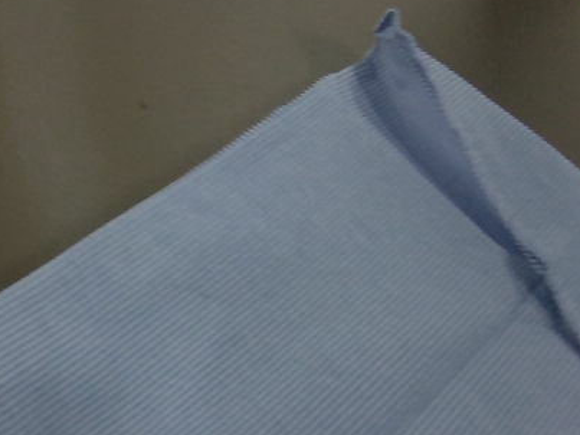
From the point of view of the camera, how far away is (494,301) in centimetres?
29.3

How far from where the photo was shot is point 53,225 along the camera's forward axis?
0.267 meters

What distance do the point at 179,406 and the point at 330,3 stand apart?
237 mm

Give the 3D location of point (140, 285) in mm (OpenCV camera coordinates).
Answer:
(-56, 26, 248)

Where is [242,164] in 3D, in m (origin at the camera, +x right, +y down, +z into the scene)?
(-0.021, -0.023, 0.293)

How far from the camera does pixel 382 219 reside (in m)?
0.300

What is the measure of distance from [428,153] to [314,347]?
0.115 metres

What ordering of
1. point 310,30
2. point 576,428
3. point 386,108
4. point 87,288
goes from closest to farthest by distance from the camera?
point 87,288, point 576,428, point 386,108, point 310,30

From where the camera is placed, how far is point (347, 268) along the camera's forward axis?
0.279 m

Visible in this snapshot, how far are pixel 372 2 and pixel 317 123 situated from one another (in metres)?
0.101

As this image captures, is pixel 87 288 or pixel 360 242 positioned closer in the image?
pixel 87 288

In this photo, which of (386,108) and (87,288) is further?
(386,108)

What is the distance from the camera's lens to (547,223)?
1.048 ft

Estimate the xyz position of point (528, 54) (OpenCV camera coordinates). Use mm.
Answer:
(130, -90, 382)

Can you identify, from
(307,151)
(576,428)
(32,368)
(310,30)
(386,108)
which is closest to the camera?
(32,368)

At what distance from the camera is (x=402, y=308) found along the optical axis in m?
0.276

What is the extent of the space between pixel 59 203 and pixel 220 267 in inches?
2.92

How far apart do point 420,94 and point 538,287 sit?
10.4 centimetres

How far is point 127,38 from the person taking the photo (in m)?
0.326

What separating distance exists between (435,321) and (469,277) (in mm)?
31

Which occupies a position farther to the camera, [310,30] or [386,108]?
[310,30]

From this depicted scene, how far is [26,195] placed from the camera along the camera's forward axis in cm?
27.1

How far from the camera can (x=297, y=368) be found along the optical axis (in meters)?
0.249
